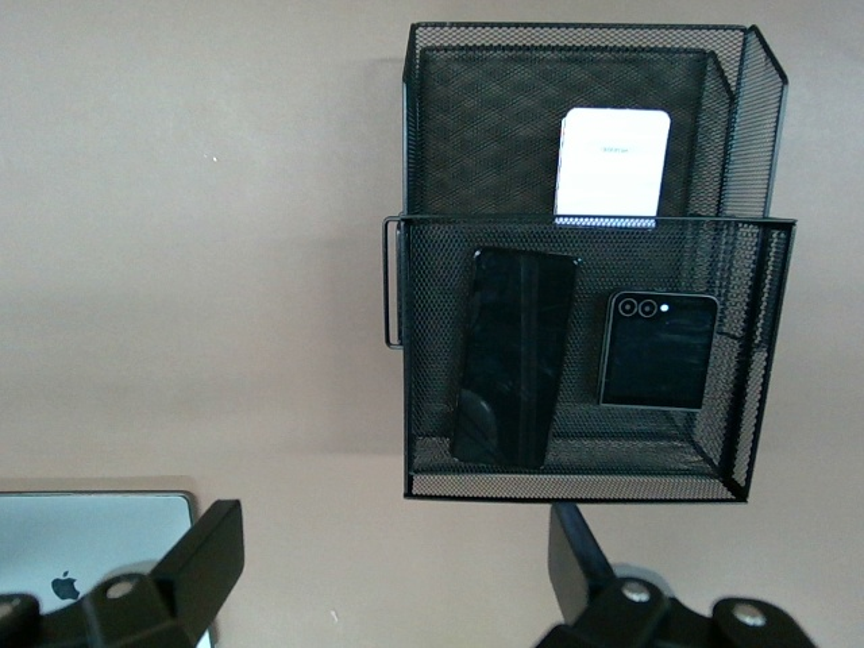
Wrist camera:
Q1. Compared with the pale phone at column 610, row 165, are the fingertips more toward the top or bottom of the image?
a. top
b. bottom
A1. b. bottom

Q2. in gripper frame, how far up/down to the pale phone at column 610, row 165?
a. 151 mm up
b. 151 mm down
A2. a. 151 mm up

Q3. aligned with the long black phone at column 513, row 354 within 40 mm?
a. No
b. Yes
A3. a. No

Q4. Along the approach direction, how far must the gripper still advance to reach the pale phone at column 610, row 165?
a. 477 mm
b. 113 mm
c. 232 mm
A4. c. 232 mm

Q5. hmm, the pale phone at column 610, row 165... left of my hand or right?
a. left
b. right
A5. b. right

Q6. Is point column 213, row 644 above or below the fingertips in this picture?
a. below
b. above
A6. a. below

